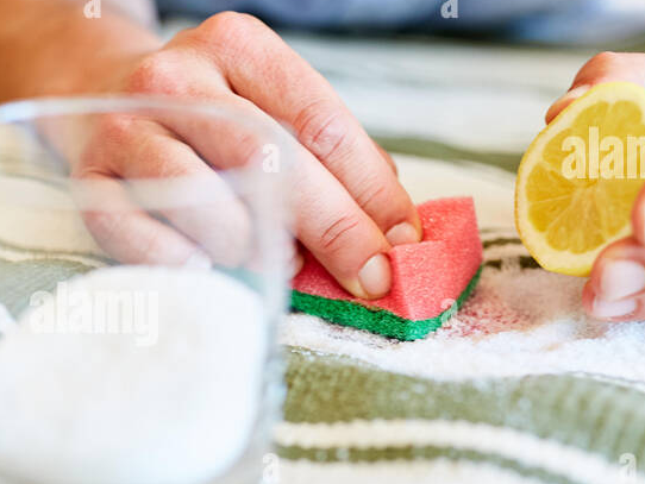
What is the range offset of the cleaning sponge seen at (x=409, y=276) behind point (x=12, y=391)? Answer: The cleaning sponge seen at (x=409, y=276) is 9.8 cm farther back.
Depth reading at the glass filled with salt seen at (x=110, y=330)? Answer: The depth is 43.9 cm.
What's the range from the camera to the pile of white salt seen at (x=123, y=385)? Answer: 42.9 cm or so.
Work out how far point (x=230, y=354) is from the cleaning sponge seen at (x=409, y=276). Answer: ~11.3 cm
What's the depth to the half lemon seen at (x=594, y=173)? Answer: Looks like 53.7 cm.
